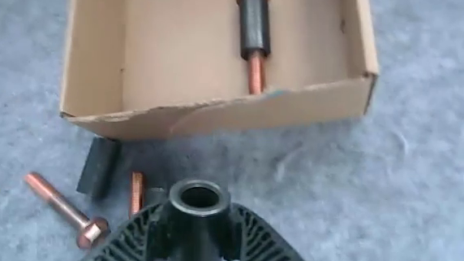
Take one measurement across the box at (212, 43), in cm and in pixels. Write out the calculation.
Real size ≈ 15.3 cm
Edges: (66, 43), (374, 43)
Size in the image = 374 − 66 = 308 px
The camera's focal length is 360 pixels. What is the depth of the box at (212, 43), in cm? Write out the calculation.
Depth = focal length × real size ÷ size in the image = 360 × 15.3 ÷ 308 = 17.9 cm
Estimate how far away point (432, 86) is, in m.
0.188
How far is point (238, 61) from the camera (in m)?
0.222
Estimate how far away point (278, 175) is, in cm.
19.9
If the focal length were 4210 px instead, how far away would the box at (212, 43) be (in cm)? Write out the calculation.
Depth = focal length × real size ÷ size in the image = 4210 × 15.3 ÷ 308 = 209.1 cm
